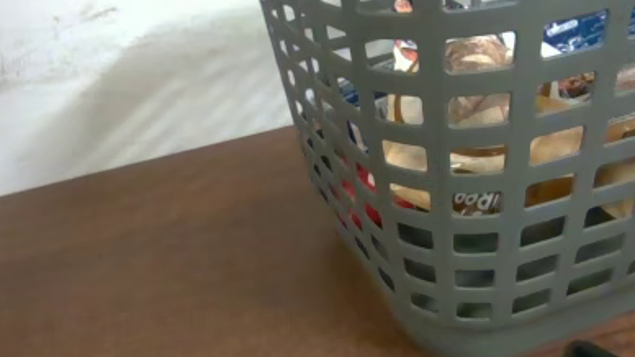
Please report the distance between the lens and the spot at (246, 190). Give it in centimeters. No need to be exact. Leave out the unit. Answer: 52
I want to know how far the spot at (246, 308) is from the camera. Give it in centimeters. No need to be exact. Leave out the unit. Answer: 37
I'd like the distance from the camera to the spot at (223, 112). Give it in centimeters. No need to be exact. Leave out the unit. Answer: 61
Depth-wise, which is further back, the spot at (459, 200) or the spot at (43, 158)? Answer: spot at (43, 158)
How far into the scene is the spot at (562, 162), counting from the camera, in centimeters? No need to be exact. Leave out the unit. Answer: 22
